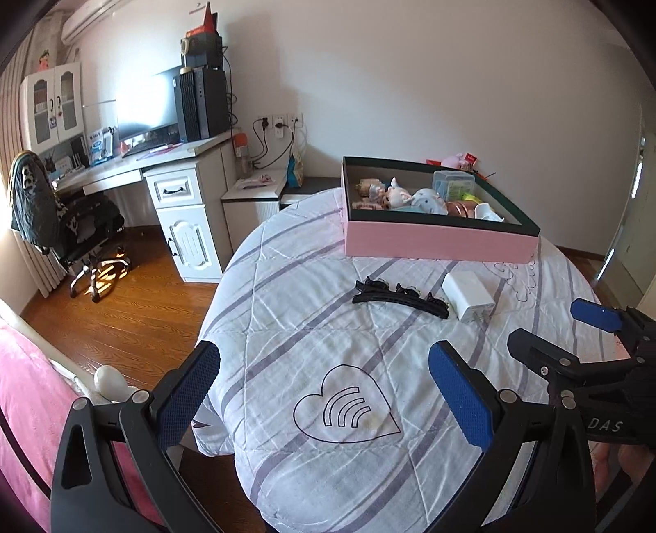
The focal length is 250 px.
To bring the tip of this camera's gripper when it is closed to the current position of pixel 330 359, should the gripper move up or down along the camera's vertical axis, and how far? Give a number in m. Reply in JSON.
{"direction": "down", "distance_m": 0.034}

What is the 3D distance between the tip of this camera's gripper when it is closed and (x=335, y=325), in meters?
0.082

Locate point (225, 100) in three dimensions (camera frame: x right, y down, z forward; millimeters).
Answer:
(-524, -915, 1066)

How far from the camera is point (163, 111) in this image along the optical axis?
3.371ft

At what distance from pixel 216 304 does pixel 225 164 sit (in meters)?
1.154

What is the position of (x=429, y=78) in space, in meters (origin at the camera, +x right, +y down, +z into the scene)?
(0.603, -1.076, 1.019)

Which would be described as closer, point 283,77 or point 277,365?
point 277,365

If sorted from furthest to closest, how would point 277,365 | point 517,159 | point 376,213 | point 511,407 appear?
1. point 517,159
2. point 376,213
3. point 277,365
4. point 511,407

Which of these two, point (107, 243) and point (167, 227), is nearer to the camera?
point (167, 227)

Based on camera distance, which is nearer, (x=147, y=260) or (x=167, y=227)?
(x=167, y=227)

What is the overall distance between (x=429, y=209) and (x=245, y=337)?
0.916 feet

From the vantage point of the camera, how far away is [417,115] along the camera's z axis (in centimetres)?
117.3

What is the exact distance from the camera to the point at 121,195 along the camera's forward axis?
1.558 meters

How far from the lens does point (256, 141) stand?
1.299 m

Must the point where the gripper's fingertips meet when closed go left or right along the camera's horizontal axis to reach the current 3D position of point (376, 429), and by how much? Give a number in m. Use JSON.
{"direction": "right", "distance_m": 0.036}

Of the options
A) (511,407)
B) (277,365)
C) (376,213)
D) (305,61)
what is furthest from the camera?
(305,61)

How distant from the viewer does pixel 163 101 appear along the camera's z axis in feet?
3.245

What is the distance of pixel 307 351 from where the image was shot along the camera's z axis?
190 millimetres

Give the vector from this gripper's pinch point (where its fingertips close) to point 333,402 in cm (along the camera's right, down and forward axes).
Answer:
(0.8, 5.6, 2.5)

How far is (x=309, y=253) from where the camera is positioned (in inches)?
11.45

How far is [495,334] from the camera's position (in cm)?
19.6

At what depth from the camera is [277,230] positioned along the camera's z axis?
32.9cm

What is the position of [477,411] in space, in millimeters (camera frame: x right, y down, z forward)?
(51, 47, 62)

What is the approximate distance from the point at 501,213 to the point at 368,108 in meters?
1.148

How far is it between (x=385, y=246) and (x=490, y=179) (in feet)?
5.300

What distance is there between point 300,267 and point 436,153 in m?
1.437

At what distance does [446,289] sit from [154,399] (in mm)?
256
